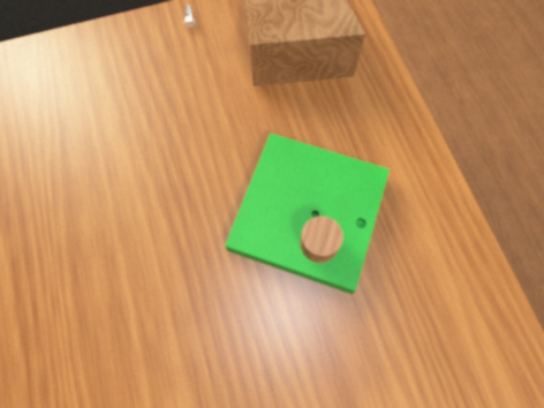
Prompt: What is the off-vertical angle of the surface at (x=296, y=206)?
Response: 90°

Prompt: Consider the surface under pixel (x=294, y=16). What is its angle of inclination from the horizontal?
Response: 23°

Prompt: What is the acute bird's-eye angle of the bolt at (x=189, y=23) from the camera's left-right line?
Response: 81°

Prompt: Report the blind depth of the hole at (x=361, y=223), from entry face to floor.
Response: 6 mm

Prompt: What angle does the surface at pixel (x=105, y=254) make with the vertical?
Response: 90°

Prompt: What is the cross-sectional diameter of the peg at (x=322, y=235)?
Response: 37 mm

